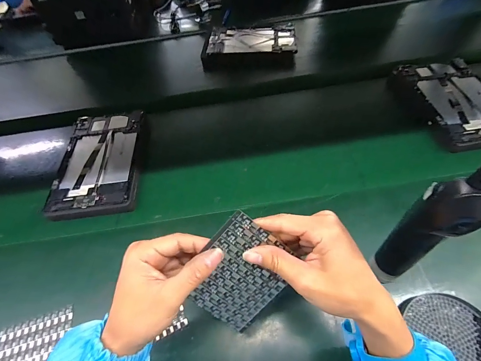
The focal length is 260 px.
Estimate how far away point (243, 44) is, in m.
0.704
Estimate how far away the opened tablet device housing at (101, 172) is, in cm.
51.6
